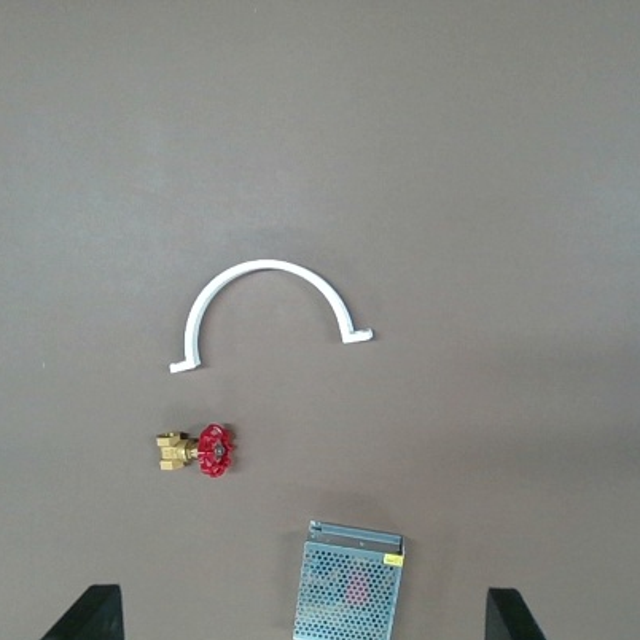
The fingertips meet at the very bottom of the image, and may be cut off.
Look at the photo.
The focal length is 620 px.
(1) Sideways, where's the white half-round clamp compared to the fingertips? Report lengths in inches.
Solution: right: 0.6 inches
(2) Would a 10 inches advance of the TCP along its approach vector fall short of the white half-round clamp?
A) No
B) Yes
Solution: B)
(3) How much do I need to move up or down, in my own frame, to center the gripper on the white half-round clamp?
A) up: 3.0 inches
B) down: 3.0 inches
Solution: A)
